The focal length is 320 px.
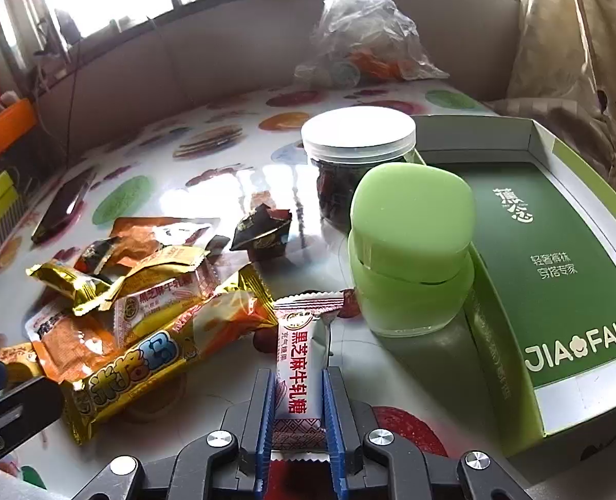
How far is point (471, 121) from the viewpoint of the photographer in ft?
0.77

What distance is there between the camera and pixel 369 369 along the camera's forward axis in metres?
0.13

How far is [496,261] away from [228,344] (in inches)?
6.19

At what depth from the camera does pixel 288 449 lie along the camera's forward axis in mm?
96

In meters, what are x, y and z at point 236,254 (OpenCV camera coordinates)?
(-0.043, 0.002, 0.186)

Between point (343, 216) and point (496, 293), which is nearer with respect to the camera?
point (496, 293)

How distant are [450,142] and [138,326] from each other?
27.6cm

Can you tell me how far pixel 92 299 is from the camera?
0.590 ft

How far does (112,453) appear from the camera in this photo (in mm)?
113

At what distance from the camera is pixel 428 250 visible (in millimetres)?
100

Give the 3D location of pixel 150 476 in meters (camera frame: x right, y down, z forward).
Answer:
(-0.040, 0.056, 0.057)

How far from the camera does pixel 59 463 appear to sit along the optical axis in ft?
0.35

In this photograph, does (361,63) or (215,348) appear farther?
(361,63)

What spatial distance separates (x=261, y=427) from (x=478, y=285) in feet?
0.34

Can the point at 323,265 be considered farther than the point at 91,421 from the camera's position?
Yes

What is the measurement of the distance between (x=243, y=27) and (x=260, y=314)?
1.898 ft

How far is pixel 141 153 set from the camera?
418 millimetres

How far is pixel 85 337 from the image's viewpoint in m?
0.16

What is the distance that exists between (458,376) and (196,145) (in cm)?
38.2

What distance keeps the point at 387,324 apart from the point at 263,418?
0.235 ft

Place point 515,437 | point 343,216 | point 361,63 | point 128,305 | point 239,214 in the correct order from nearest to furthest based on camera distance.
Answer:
1. point 515,437
2. point 128,305
3. point 343,216
4. point 239,214
5. point 361,63

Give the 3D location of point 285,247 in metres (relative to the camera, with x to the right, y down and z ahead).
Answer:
(-0.014, -0.002, 0.199)

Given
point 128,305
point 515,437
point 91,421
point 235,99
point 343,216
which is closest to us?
point 515,437
